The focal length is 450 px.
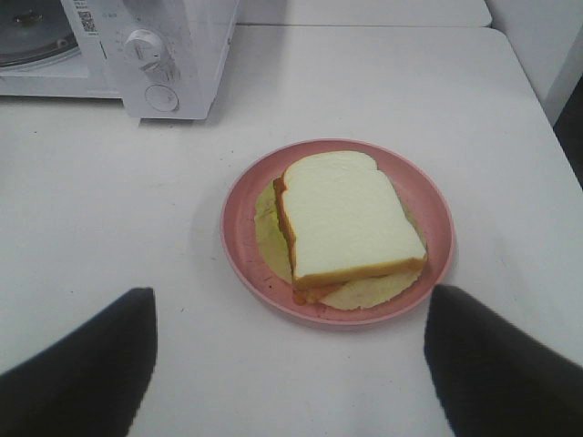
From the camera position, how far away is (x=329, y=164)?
1.407ft

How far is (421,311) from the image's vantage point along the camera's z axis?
38.6 cm

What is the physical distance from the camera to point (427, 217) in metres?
0.432

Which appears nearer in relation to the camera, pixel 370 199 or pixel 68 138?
pixel 370 199

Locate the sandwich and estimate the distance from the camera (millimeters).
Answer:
(346, 219), 384 millimeters

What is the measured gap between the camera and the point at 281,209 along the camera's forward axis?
40.1cm

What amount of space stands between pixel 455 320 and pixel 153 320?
0.073 meters

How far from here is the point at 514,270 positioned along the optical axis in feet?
1.347

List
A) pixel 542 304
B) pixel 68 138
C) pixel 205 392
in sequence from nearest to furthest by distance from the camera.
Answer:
pixel 205 392, pixel 542 304, pixel 68 138

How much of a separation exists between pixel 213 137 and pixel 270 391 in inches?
11.68

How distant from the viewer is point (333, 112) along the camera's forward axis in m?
0.559

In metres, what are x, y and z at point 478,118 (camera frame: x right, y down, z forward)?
(0.224, -0.098, 0.548)

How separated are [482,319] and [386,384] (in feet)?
0.908

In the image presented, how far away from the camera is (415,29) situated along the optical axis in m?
0.681

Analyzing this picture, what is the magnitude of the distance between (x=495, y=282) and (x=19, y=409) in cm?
40.3

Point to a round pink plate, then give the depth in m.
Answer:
(244, 238), 0.425 m

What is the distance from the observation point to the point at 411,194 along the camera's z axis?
449mm

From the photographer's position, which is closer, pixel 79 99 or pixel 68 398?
pixel 68 398

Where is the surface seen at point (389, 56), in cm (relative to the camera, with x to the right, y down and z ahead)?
(13.6, -20.0, 63.5)
